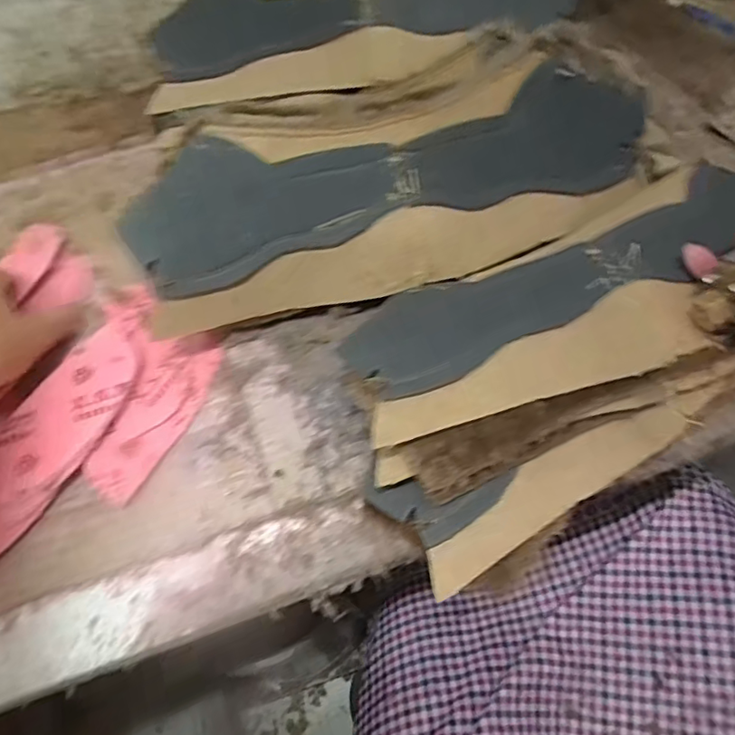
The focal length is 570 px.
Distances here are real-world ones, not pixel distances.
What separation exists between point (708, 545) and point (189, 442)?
0.413m

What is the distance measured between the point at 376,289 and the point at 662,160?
0.809 ft

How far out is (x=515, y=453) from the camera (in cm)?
30.0

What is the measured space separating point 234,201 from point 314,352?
0.356ft

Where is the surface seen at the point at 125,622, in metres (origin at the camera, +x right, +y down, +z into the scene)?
(-0.133, 0.140, 0.312)

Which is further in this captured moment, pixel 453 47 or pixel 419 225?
pixel 453 47

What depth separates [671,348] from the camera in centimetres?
32.7

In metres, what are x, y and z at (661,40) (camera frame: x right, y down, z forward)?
(0.288, -0.321, 0.557)

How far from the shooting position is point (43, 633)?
1.023 ft

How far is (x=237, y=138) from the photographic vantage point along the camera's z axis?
1.134ft

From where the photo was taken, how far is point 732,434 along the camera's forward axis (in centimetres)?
34.7

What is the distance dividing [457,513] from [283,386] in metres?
0.138

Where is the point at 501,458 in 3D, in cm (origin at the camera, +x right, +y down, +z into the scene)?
(7.0, 4.8, 29.9)

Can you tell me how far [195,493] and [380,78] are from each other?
32.7 centimetres

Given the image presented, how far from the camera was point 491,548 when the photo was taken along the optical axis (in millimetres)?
307

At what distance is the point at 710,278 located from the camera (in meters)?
0.326

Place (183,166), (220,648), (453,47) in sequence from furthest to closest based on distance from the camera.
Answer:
(220,648) → (453,47) → (183,166)

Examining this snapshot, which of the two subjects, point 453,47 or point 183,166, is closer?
point 183,166

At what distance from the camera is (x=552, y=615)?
0.477 meters

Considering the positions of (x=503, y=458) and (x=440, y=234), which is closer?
(x=503, y=458)

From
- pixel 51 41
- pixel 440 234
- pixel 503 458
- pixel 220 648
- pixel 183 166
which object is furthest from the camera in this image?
pixel 220 648

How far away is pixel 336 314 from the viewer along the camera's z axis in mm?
396

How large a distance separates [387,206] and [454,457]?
0.169m
